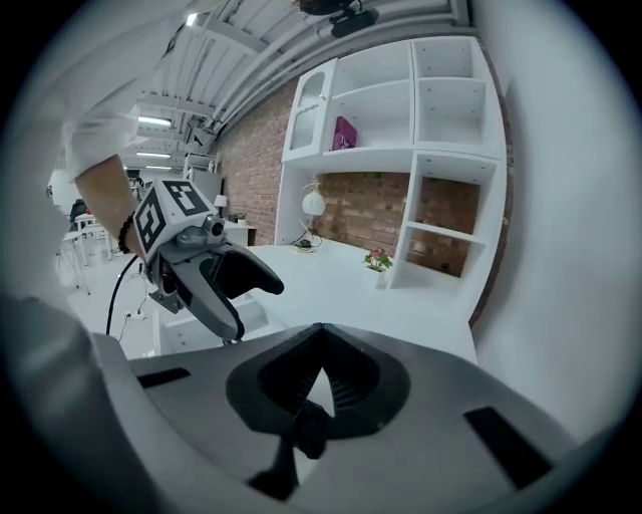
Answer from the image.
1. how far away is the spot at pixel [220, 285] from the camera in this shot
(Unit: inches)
About 8.1 inches.
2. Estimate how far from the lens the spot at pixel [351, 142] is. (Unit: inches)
About 29.2 inches.
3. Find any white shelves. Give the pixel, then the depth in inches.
[402, 119], 23.3 inches
